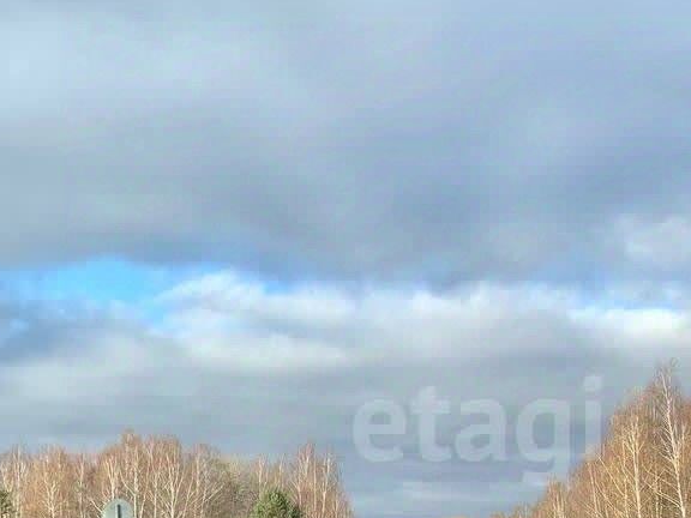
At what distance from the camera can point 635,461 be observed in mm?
43986

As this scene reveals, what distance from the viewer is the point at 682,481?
125ft

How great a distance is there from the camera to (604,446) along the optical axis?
5574cm

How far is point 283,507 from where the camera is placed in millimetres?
80433
